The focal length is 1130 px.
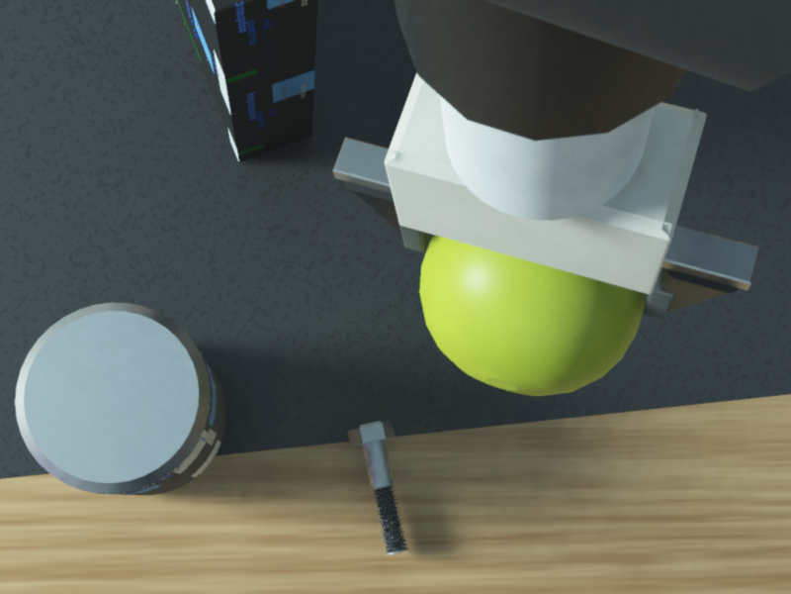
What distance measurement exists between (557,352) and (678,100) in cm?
29.6

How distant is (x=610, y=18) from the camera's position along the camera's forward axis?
152 millimetres

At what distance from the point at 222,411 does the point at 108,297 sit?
87 millimetres

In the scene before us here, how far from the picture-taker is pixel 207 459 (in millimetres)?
511

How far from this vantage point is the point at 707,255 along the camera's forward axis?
309 millimetres

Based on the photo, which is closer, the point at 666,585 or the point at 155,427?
the point at 155,427

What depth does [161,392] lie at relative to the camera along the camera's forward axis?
433mm

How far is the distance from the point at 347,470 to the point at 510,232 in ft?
0.901

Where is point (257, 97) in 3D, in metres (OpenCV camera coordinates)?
(-0.060, -0.086, 0.487)

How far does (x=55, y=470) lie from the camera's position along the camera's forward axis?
1.399ft

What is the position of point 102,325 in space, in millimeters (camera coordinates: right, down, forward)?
(-113, 11, 436)

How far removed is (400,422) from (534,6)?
0.405m

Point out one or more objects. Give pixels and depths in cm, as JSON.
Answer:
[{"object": "bolt", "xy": [381, 479], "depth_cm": 52.9}]

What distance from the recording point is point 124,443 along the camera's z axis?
0.429 m

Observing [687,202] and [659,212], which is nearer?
[659,212]

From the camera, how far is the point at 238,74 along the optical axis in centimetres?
45.4

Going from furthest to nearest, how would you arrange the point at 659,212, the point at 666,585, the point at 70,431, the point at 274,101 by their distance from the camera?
the point at 666,585, the point at 274,101, the point at 70,431, the point at 659,212

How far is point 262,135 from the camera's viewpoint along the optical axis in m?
0.538
